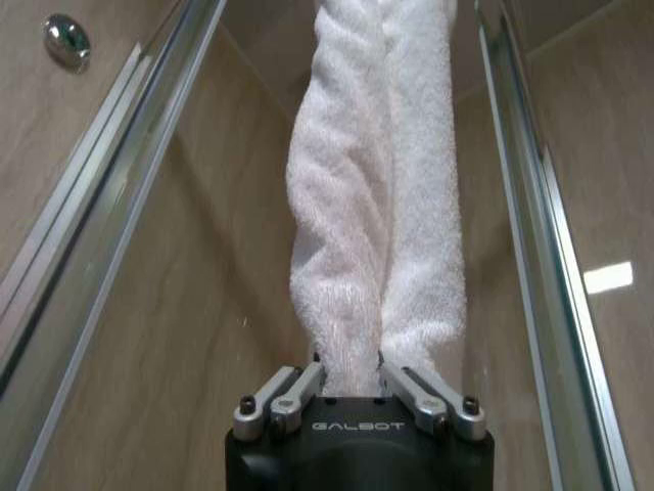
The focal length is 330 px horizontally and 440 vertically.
<question>how far is it the spot at column 19, row 224 to the spot at column 123, row 458
Options: 16.8 inches | 8.7 inches</question>
<answer>16.8 inches</answer>
<question>How long would a straight line from the spot at column 546, row 37 to the spot at column 168, row 222 be?
Options: 233.1 inches | 139.4 inches | 49.8 inches | 83.3 inches</question>
<answer>49.8 inches</answer>
<question>From the camera, how far is the spot at column 123, row 458?
Options: 29.1 inches | 13.9 inches</question>
<answer>29.1 inches</answer>
<question>Judge whether the spot at column 121, row 427 lies more than 58 inches away from the camera.
Options: Yes | No</question>
<answer>No</answer>
<question>I want to know how far the spot at column 121, row 427 is from the spot at column 568, row 324.
Options: 20.4 inches | 57.7 inches | 34.3 inches</question>
<answer>34.3 inches</answer>
<question>i need the depth for the spot at column 19, row 224
Options: 3.9 inches | 13.9 inches | 7.4 inches | 26.1 inches</question>
<answer>26.1 inches</answer>
<question>Depth-wise, the spot at column 546, row 37 or the spot at column 168, row 222: which comes first?
Options: the spot at column 546, row 37 | the spot at column 168, row 222</question>
<answer>the spot at column 168, row 222</answer>
<question>Tell me the distance between the camera and the spot at column 271, row 234.
Options: 48.0 inches | 25.6 inches</question>
<answer>48.0 inches</answer>
